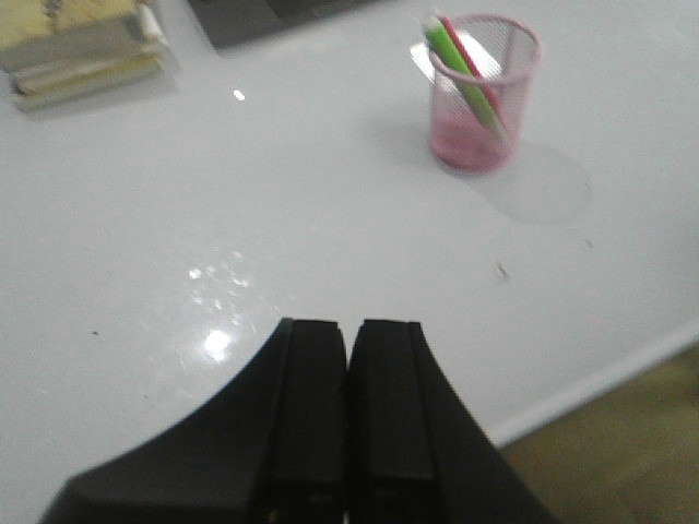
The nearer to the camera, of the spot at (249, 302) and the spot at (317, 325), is the spot at (317, 325).
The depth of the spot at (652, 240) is 0.42 m.
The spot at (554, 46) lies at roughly 0.58 m from the camera.
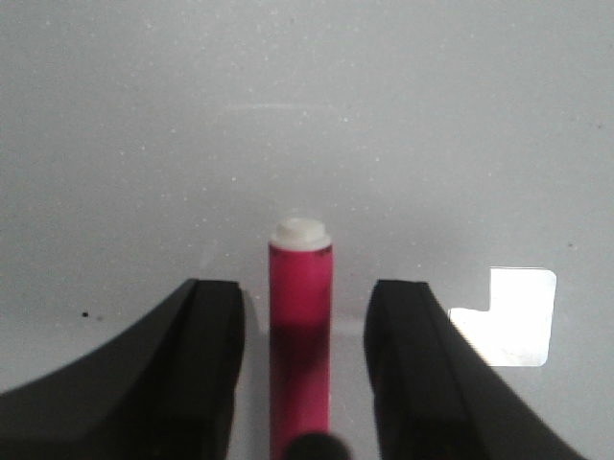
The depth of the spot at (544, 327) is 0.13 m.
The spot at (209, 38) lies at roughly 0.12 m from the camera.
